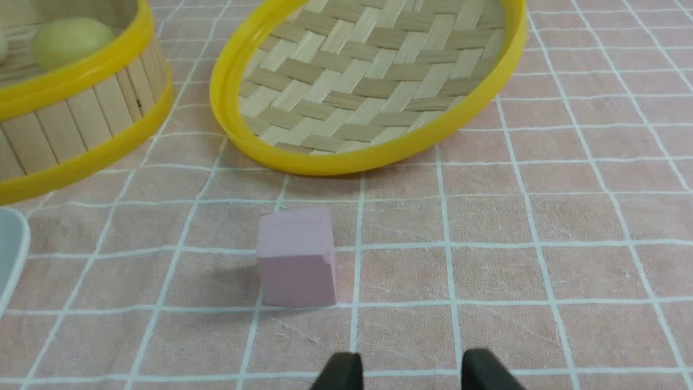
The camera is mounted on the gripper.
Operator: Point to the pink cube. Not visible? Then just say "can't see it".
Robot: (298, 258)
